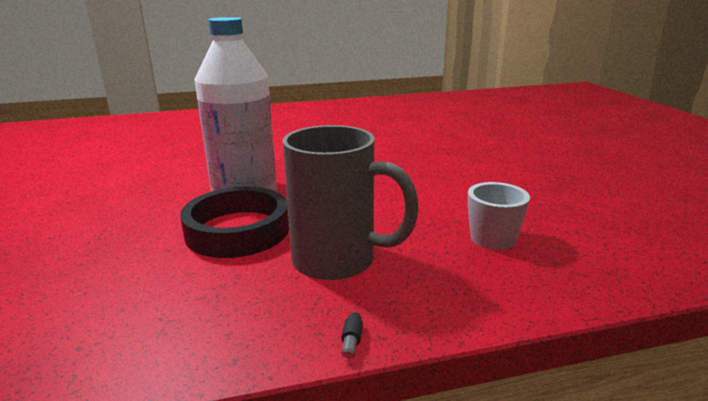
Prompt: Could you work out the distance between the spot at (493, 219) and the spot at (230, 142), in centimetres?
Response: 25

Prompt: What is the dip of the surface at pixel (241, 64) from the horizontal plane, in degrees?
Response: 58

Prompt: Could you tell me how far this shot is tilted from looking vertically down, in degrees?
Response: 65

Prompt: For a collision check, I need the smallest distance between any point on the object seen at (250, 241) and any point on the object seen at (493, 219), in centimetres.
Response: 16

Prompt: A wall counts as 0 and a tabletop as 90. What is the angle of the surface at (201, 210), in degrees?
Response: 0

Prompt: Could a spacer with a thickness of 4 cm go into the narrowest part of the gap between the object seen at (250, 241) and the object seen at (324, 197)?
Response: no

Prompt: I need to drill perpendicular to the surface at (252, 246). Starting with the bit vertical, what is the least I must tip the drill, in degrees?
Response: 90

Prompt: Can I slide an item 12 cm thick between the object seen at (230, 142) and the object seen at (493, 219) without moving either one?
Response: yes

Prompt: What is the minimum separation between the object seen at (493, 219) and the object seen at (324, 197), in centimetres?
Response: 7

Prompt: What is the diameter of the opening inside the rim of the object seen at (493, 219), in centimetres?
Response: 4

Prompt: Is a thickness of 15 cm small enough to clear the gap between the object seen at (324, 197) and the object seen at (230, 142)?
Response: no

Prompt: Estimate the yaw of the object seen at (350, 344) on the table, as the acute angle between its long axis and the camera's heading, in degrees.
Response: 7

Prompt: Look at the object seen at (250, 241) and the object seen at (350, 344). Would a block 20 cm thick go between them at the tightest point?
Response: no

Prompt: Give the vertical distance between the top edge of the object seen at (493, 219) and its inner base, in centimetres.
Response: 4

